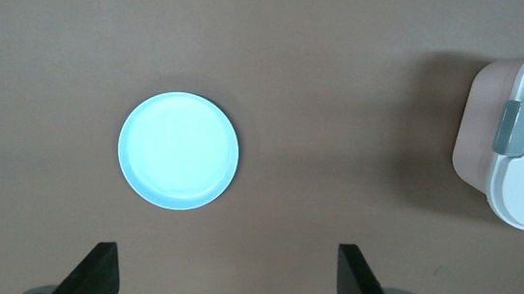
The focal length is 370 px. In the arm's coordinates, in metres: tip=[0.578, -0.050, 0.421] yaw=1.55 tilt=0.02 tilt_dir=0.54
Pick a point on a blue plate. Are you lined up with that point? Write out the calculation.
Blue plate: pixel (178, 149)
Where the gripper would land: (241, 135)
Error right in the image ≈ -0.100 m
Error up in the image ≈ -0.021 m
Image right, in the arm's axes = (cos(yaw), sin(yaw)) = (cos(1.55), sin(1.55)) = (0.021, 1.000)
Image up, in the arm's axes = (-sin(yaw), cos(yaw)) = (-1.000, 0.021)
Move = error right × image right + error up × image up = -0.100 × (0.021, 1.000) + (-0.021) × (-1.000, 0.021) = (0.019, -0.100) m
Target = tip + move = (0.578, -0.050) + (0.019, -0.100) = (0.597, -0.150) m
Distance to move = √(0.019² + (-0.100)²) = 0.102 m
Lined up (within 0.02 m)? 0.102 ≥ 0.02, so no
